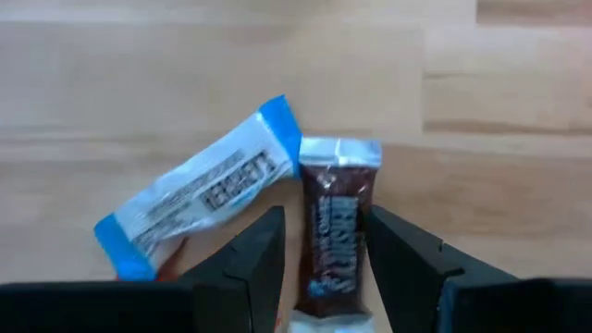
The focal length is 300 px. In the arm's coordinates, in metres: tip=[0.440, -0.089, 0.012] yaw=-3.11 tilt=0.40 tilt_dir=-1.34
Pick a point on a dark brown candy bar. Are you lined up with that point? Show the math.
Dark brown candy bar: pixel (335, 227)
Spot straight below the gripper: (330, 217)
Error right in the image ≈ 0.002 m
Error up in the image ≈ -0.004 m
Image right, in the arm's axes = (cos(yaw), sin(yaw)) = (cos(-3.11), sin(-3.11)) = (-1.000, -0.032)
Image up, in the arm's axes = (-sin(yaw), cos(yaw)) = (0.032, -1.000)
Move = error right · image right + error up · image up = 0.002 · (-1.000, -0.032) + (-0.004) · (0.032, -1.000) = (-0.002, 0.004) m
Goal = tip + move = (0.440, -0.089) + (-0.002, 0.004) = (0.438, -0.085) m
Distance to move = √((-0.002)² + 0.004²) = 0.004 m
Lined up (within 0.02 m)? 0.004 < 0.02, so yes
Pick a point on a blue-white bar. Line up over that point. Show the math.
Blue-white bar: pixel (208, 189)
Spot straight below the gripper: (330, 217)
Error right in the image ≈ -0.049 m
Error up in the image ≈ 0.010 m
Image right, in the arm's axes = (cos(yaw), sin(yaw)) = (cos(-3.11), sin(-3.11)) = (-1.000, -0.032)
Image up, in the arm's axes = (-sin(yaw), cos(yaw)) = (0.032, -1.000)
Move = error right · image right + error up · image up = -0.049 · (-1.000, -0.032) + 0.010 · (0.032, -1.000) = (0.049, -0.008) m
Goal = tip + move = (0.440, -0.089) + (0.049, -0.008) = (0.489, -0.097) m
Distance to move = √(0.049² + (-0.008)²) = 0.050 m
Lined up already (within 0.02 m)? 0.050 ≥ 0.02, so no
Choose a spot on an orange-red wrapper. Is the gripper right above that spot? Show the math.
Orange-red wrapper: pixel (171, 265)
Spot straight below the gripper: (330, 217)
Error right in the image ≈ -0.068 m
Error up in the image ≈ -0.023 m
Image right, in the arm's axes = (cos(yaw), sin(yaw)) = (cos(-3.11), sin(-3.11)) = (-1.000, -0.032)
Image up, in the arm's axes = (-sin(yaw), cos(yaw)) = (0.032, -1.000)
Move = error right · image right + error up · image up = -0.068 · (-1.000, -0.032) + (-0.023) · (0.032, -1.000) = (0.067, 0.025) m
Goal = tip + move = (0.440, -0.089) + (0.067, 0.025) = (0.507, -0.064) m
Distance to move = √(0.067² + 0.025²) = 0.072 m
Lined up (within 0.02 m)? 0.072 ≥ 0.02, so no
